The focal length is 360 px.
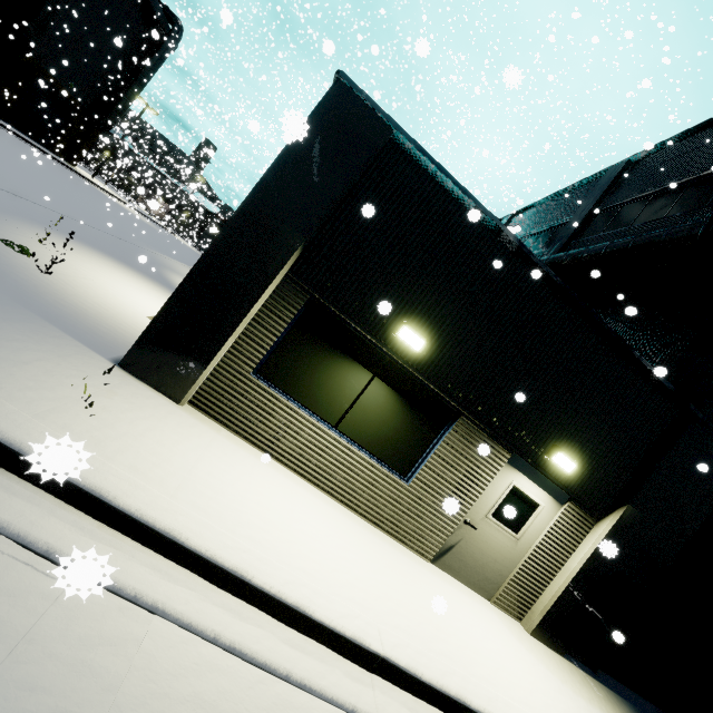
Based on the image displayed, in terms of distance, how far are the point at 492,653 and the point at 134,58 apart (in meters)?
22.0

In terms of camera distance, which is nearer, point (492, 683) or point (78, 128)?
point (492, 683)

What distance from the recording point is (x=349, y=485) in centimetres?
569

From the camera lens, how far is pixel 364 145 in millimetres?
4922

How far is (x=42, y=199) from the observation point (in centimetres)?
1245

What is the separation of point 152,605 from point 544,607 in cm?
672

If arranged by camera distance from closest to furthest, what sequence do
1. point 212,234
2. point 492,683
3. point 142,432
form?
1. point 142,432
2. point 492,683
3. point 212,234

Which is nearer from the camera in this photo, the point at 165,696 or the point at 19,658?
the point at 19,658

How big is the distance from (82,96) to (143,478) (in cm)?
4252

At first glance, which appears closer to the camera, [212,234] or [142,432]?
[142,432]

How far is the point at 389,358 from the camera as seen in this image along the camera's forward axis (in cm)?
565

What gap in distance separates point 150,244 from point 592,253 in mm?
24141

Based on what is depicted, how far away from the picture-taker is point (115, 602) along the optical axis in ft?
7.87

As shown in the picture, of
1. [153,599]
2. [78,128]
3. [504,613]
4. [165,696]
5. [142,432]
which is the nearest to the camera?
[165,696]

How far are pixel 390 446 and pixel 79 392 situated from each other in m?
4.20

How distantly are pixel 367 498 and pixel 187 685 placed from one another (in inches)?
147

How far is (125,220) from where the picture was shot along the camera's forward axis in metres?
25.8

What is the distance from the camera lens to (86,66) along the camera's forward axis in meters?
29.5

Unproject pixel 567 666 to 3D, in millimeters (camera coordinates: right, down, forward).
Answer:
(3664, 5385, 6188)

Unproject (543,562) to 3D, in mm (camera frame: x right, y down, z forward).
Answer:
(3368, 3709, 6434)

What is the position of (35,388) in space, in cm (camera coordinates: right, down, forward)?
(-295, 29, 328)

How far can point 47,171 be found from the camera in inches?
802

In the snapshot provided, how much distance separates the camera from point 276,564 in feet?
10.9
